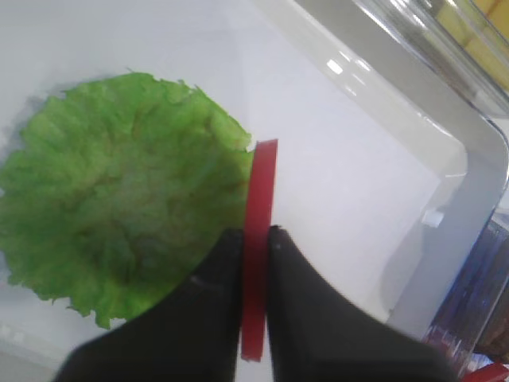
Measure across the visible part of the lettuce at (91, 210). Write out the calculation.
Physical size ≈ 11.9 cm
Endpoints: (10, 283), (213, 101)
Size in the image = √((213 − 10)² + (283 − 101)²) = 273 px
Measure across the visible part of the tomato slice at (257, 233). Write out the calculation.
Physical size ≈ 7.1 cm
Endpoints: (248, 360), (264, 141)
Size in the image = √((264 − 248)² + (360 − 141)²) = 220 px
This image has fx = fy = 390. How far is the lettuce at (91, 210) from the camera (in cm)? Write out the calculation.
Depth = focal length × physical size ÷ size in the image = 390 × 11.9 ÷ 273 = 17.0 cm
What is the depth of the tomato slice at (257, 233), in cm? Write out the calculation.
Depth = focal length × physical size ÷ size in the image = 390 × 7.1 ÷ 220 = 12.6 cm
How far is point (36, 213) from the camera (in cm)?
16.9
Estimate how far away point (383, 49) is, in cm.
22.4
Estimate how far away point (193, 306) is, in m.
0.07
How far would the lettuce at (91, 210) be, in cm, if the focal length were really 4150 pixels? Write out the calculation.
Depth = focal length × physical size ÷ size in the image = 4150 × 11.9 ÷ 273 = 180.9 cm
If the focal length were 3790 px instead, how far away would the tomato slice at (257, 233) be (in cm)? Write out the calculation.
Depth = focal length × physical size ÷ size in the image = 3790 × 7.1 ÷ 220 = 122.3 cm
